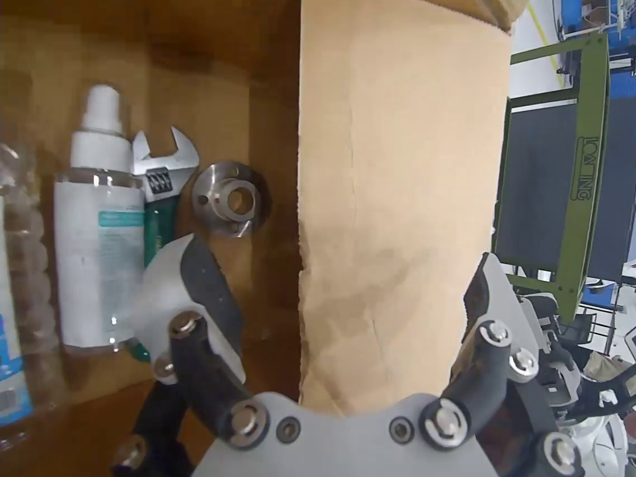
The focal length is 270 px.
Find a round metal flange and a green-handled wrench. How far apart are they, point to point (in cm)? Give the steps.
Round metal flange: at (230, 197), depth ≈ 19.9 cm
Green-handled wrench: at (168, 174), depth ≈ 16.8 cm
Difference across the image ≈ 2.9 cm
Depth difference = 19.9 - 16.8 = 3.1 cm
Distance = √(difference across the image² + depth difference²) = √(2.9² + 3.1²) = 4.2 cm
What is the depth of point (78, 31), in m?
0.128
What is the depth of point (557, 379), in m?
0.237
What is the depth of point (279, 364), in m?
0.208
